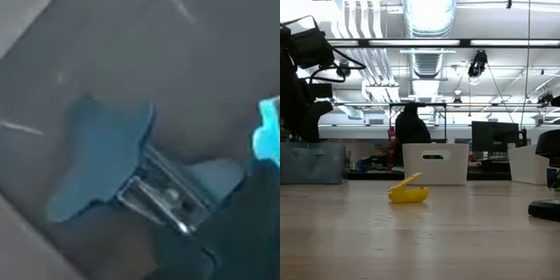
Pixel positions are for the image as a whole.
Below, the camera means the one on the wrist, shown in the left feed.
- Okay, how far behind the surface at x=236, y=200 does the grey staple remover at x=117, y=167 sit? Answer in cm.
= 12.5
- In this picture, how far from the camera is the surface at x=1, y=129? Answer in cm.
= 23.8
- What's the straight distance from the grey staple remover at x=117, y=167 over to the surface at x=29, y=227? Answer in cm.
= 4.0
